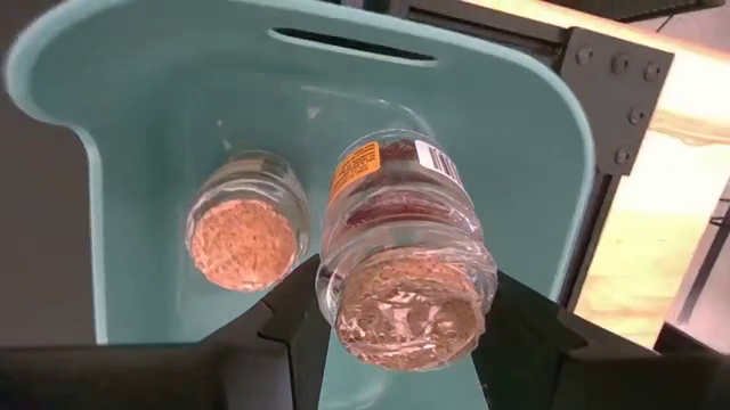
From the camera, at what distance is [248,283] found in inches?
4.45

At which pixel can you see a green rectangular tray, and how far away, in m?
(149, 136), 0.128 m

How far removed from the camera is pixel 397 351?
2.96 inches

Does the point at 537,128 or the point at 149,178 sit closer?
the point at 537,128

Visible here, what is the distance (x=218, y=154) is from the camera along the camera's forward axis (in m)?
0.153

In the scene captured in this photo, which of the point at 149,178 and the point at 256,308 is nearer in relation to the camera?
the point at 256,308

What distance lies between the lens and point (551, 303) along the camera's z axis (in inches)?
3.00

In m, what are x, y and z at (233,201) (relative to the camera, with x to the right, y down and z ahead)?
(-0.038, -0.002, 0.106)

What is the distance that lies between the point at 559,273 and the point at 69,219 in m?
0.187

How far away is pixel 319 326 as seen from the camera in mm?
79

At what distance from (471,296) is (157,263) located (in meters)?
0.130

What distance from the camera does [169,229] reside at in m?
0.154

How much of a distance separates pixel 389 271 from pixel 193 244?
6.6 centimetres

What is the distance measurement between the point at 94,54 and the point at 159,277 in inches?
3.95

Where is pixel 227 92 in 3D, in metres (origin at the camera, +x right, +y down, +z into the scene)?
(-0.055, -0.046, 0.147)

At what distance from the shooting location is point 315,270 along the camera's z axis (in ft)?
0.300

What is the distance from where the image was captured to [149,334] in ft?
0.486

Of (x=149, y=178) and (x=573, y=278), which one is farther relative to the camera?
(x=573, y=278)
